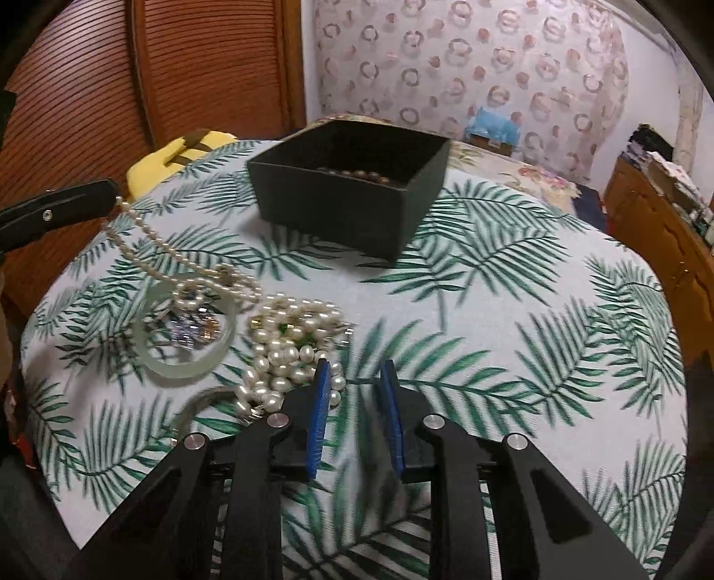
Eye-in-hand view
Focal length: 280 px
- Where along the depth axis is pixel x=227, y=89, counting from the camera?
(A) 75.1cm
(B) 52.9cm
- A
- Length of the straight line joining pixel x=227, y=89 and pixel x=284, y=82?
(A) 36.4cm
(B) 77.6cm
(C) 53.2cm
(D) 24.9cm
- A
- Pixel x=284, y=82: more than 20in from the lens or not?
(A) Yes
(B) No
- A
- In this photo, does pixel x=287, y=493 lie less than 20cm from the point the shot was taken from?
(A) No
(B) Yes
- B
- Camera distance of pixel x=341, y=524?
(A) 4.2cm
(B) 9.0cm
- B
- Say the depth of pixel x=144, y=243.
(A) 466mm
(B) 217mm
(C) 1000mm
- B
